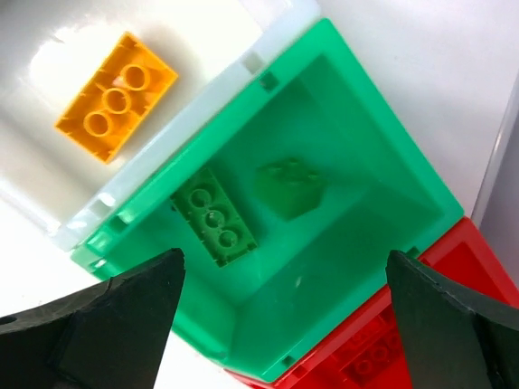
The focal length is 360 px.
Okay, and how long is the orange lego, in centimetres? A rough figure will do. Spell it out. -> Six centimetres.
How far is the orange lego from me, looking through this camera, in centimetres? A rough figure will do. Spell it out. -> Nineteen centimetres.
